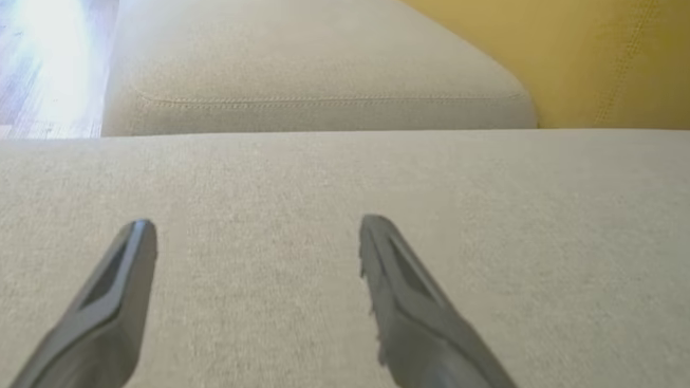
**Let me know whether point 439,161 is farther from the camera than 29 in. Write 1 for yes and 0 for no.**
0

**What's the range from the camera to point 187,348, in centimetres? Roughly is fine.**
23 cm.

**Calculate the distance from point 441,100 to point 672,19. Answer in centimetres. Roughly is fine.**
About 27 cm, straight-line.

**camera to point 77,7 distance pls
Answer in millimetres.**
That's 2006 mm.

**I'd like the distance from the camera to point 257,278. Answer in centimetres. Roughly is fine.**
27 cm.

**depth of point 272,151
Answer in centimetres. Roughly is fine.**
Approximately 40 cm.

